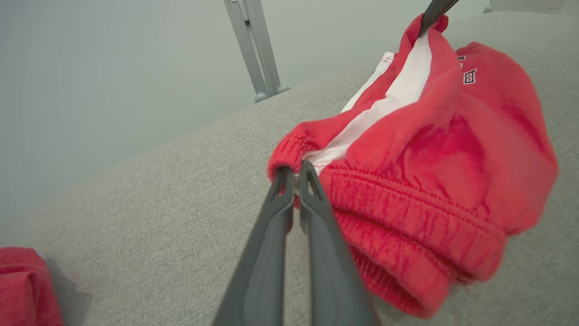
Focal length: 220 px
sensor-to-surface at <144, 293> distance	15.1 centimeters
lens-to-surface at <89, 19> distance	40.4 centimeters
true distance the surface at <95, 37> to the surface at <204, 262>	52.3 centimeters
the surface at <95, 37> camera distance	42.2 centimeters
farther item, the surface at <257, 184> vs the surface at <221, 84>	the surface at <221, 84>
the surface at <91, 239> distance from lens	19.8 centimeters
